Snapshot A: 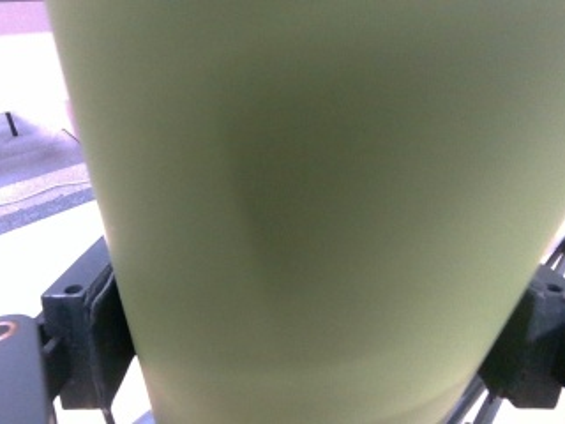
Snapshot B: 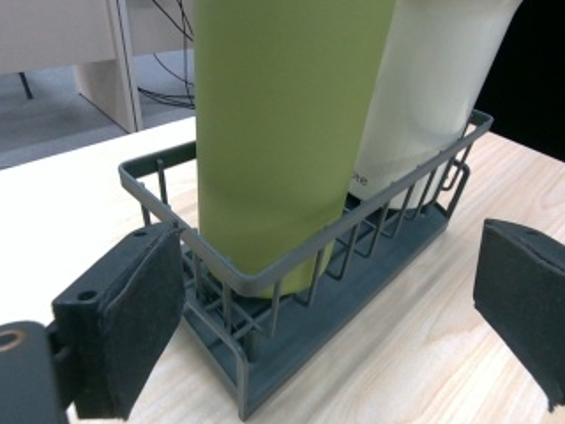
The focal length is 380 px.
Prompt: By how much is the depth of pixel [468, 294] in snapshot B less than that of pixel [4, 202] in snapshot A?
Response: 1.11 m

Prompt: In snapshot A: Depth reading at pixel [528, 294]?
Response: 0.07 m

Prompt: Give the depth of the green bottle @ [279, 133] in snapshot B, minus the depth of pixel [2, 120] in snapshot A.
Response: -1.81 m

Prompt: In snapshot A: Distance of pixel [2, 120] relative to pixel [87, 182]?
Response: 0.86 m

